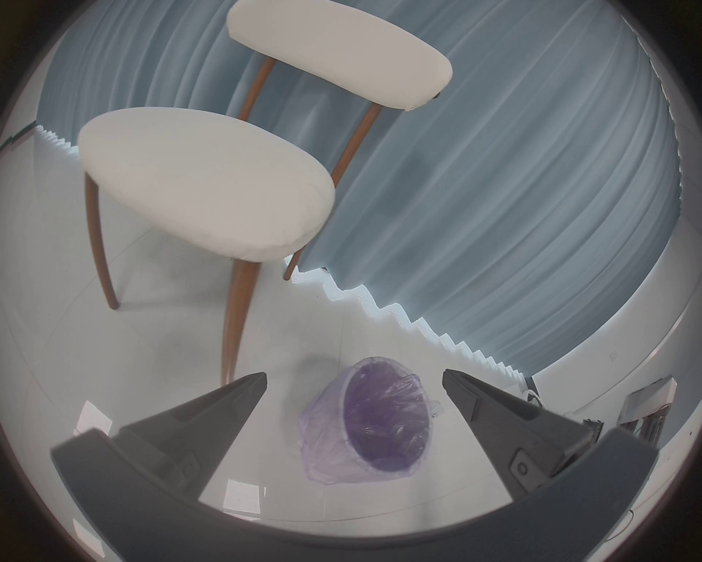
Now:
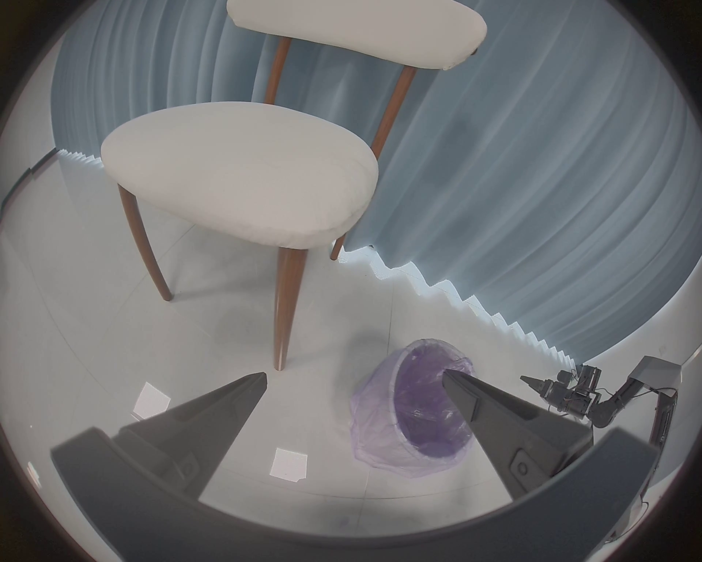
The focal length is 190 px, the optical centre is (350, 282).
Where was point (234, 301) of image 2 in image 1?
[181, 315]
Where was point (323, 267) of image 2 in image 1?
[276, 286]
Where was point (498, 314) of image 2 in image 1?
[445, 334]
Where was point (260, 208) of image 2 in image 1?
[221, 221]
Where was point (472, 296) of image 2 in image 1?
[421, 318]
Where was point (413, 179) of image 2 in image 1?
[367, 207]
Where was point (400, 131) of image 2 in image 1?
[360, 163]
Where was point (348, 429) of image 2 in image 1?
[301, 451]
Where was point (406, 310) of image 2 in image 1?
[356, 332]
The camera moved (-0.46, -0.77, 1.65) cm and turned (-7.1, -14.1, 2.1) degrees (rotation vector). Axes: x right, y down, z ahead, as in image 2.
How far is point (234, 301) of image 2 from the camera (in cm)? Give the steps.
Match in image 1: (181, 315)
Lens distortion: too large to triangulate
Depth by eye ≈ 49.8 cm
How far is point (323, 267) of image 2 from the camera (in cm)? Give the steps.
Match in image 1: (276, 286)
Lens distortion: small
Corrected for the turn = (276, 286) rotated by (7.1, 14.1, -2.1) degrees = (326, 264)
Shift in x = 326 - 323 = 3 px, too small to triangulate
Depth by eye ≈ 74.6 cm
